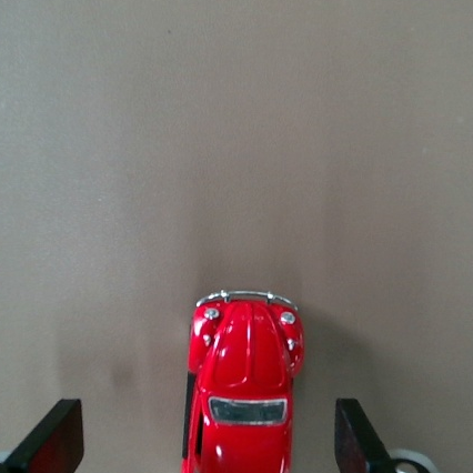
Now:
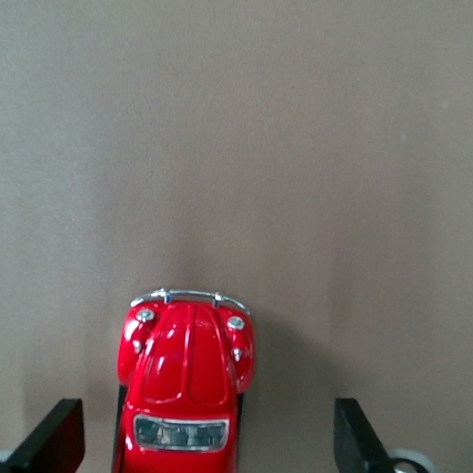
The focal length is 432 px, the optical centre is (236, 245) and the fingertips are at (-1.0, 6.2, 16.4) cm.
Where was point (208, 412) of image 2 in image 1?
[270, 393]
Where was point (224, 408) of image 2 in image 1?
[282, 389]
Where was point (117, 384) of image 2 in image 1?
[186, 371]
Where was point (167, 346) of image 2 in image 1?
[231, 339]
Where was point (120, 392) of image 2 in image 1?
[189, 378]
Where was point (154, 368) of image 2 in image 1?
[222, 357]
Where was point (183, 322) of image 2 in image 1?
[244, 318]
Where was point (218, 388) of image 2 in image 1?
[276, 372]
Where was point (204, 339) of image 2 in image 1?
[262, 332]
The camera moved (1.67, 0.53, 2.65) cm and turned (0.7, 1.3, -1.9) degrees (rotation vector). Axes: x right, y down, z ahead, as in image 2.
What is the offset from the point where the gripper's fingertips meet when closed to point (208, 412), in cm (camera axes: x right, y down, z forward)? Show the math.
In image 1: (270, 393)
Lens distortion: small
Corrected for the turn = (270, 393) rotated by (-0.7, -1.3, 1.9) degrees = (255, 400)
Disparity in x = 255 - 208 = 47 px
Pixels from centre = 255 - 236 = 19 px
Depth = (focal length * move right - pixels from centre * move ahead) / disparity = (432 * 1.67 - 19 * 2.65) / 47 = (721.44 - 50.35) / 47 = 671.09 / 47 = 14.3 cm
Right of the camera = (x - centre x) * depth / focal length = (208 - 236) * 14.3 / 432 = -0.9 cm
Down from the camera = (y - centre y) * depth / focal length = (412 - 245) * 14.3 / 432 = 5.5 cm
Offset = (right, down, depth) - fingertips = (-0.9, 5.5, 14.3) - (-1.0, 6.2, 16.4) = (0.1, -0.7, -2.1) cm
Is that point where the fingertips would close? yes
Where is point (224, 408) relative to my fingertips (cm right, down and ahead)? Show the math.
In image 1: (282, 389)
Lens distortion: small
Corrected for the turn = (282, 389) rotated by (-0.7, -1.3, 1.9) degrees = (267, 396)
Disparity in x = 267 - 224 = 43 px
Pixels from centre = 267 - 236 = 31 px
Depth = (focal length * move right - pixels from centre * move ahead) / disparity = (432 * 1.67 - 31 * 2.65) / 43 = (721.44 - 82.15) / 43 = 639.29 / 43 = 14.9 cm
Right of the camera = (x - centre x) * depth / focal length = (224 - 236) * 14.9 / 432 = -0.4 cm
Down from the camera = (y - centre y) * depth / focal length = (408 - 245) * 14.9 / 432 = 5.6 cm
Offset = (right, down, depth) - fingertips = (-0.4, 5.6, 14.9) - (-1.0, 6.2, 16.4) = (0.6, -0.6, -1.5) cm
Is that point where the fingertips would close? yes
